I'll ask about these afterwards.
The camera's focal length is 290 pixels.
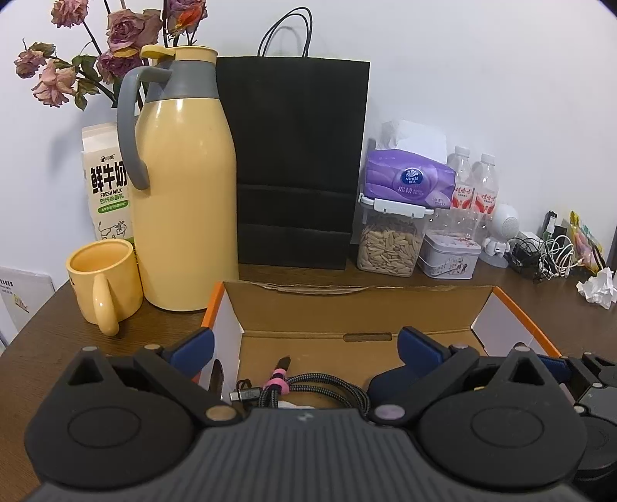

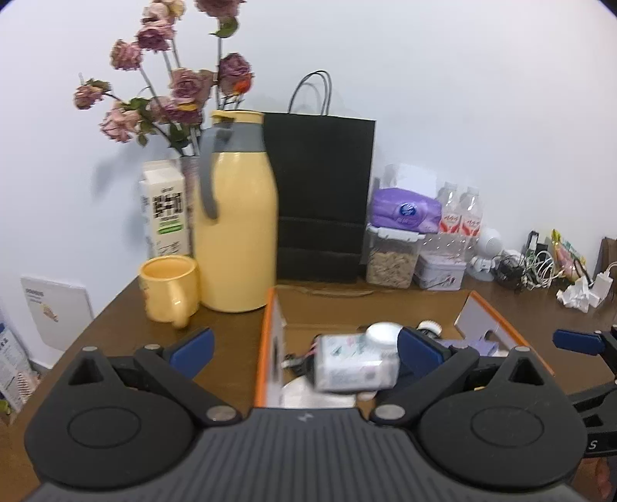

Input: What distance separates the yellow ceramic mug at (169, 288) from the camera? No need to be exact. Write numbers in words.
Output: Three hundred sixty-nine millimetres.
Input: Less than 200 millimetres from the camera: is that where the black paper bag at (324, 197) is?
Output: No.
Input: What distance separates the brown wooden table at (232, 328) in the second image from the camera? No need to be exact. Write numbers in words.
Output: Four hundred thirteen millimetres.
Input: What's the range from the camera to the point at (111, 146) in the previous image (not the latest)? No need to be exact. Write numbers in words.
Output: Three hundred twenty-two millimetres.
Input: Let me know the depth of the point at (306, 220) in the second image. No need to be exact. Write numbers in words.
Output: Five hundred forty-nine millimetres.
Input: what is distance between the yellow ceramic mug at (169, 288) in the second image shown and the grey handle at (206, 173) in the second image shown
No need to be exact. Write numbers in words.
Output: One hundred sixty-five millimetres.
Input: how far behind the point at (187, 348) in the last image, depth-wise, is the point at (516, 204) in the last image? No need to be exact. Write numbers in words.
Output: Five hundred thirty-four millimetres.
